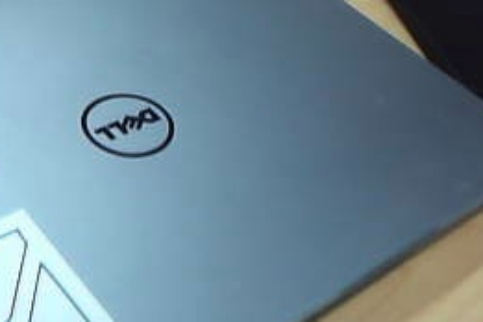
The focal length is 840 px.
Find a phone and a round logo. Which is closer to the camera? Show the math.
Phone: pixel (474, 26), depth ≈ 47.1 cm
Round logo: pixel (124, 124), depth ≈ 35.9 cm
Compare the depths: 35.9 < 47.1
Closer: round logo
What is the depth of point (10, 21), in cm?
40.0
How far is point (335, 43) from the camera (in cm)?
42.4
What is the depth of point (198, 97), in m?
0.379
